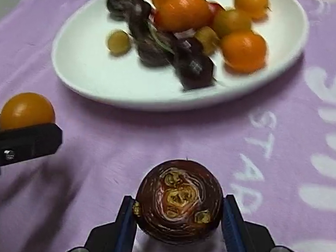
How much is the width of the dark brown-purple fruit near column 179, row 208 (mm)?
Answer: 38
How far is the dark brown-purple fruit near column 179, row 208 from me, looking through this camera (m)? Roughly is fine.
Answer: 0.11
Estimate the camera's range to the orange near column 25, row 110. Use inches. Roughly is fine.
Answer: 5
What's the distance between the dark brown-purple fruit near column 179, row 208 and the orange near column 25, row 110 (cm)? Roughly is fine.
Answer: 10
